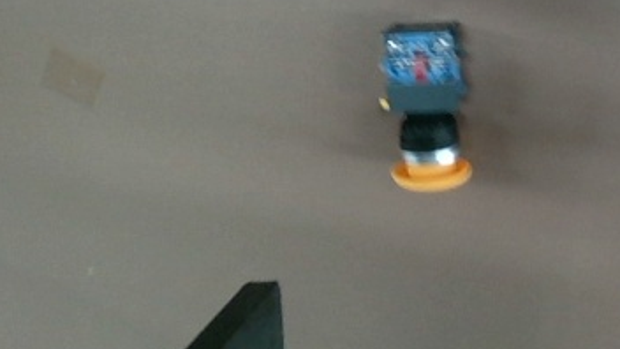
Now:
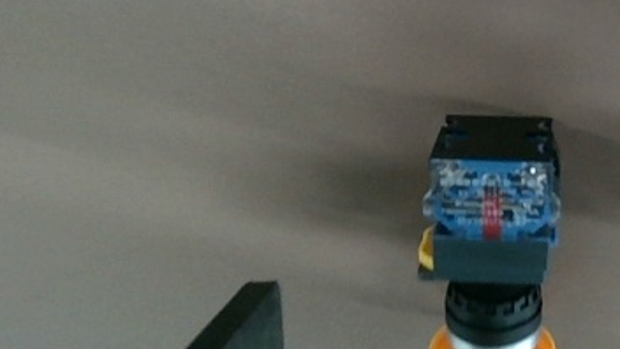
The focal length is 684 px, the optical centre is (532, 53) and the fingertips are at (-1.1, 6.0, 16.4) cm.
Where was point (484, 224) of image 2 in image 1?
[416, 75]
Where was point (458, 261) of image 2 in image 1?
[404, 100]
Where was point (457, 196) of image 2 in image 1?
[398, 58]
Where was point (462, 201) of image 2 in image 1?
[402, 62]
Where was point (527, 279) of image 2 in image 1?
[445, 109]
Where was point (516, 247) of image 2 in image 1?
[437, 89]
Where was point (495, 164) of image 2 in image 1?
[418, 35]
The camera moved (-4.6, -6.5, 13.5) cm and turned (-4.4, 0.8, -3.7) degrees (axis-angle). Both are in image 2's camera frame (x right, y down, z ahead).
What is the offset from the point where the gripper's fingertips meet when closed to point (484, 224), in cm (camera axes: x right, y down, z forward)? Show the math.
In image 1: (416, 75)
Lens distortion: small
Without the rotation = (416, 75) rotated by (4.4, -0.8, 3.7) degrees = (407, 15)
Disparity in y = 15 − 224 = -209 px
Pixels from centre = 15 − 53 = -38 px
Depth = (focal length × move down − pixels from centre × move ahead) ÷ disparity = (684 × (-6.5) − (-38) × 13.5) ÷ (-209) = (-4446 − (-513)) ÷ (-209) = -3933 ÷ (-209) = 18.8 cm
Right of the camera = (x − centre x) × depth ÷ focal length = (484 − 532) × 18.8 ÷ 684 = -1.3 cm
Down from the camera = (y − centre y) × depth ÷ focal length = (224 − 53) × 18.8 ÷ 684 = 4.7 cm
Offset = (right, down, depth) − fingertips = (-1.3, 4.7, 18.8) − (-1.1, 6.0, 16.4) = (-0.2, -1.3, 2.4) cm
Would closing now pinch that exact spot? no
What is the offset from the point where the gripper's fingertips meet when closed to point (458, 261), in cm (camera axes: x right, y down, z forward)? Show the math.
In image 1: (404, 100)
Lens distortion: small
Without the rotation = (404, 100) rotated by (4.4, -0.8, 3.7) degrees = (393, 39)
Disparity in y = 39 − 261 = -222 px
Pixels from centre = 39 − 53 = -14 px
Depth = (focal length × move down − pixels from centre × move ahead) ÷ disparity = (684 × (-6.5) − (-14) × 13.5) ÷ (-222) = (-4446 − (-189)) ÷ (-222) = -4257 ÷ (-222) = 19.2 cm
Right of the camera = (x − centre x) × depth ÷ focal length = (458 − 532) × 19.2 ÷ 684 = -2.1 cm
Down from the camera = (y − centre y) × depth ÷ focal length = (261 − 53) × 19.2 ÷ 684 = 5.8 cm
Offset = (right, down, depth) − fingertips = (-2.1, 5.8, 19.2) − (-1.1, 6.0, 16.4) = (-1.0, -0.2, 2.8) cm
Would closing now pinch that exact spot? no
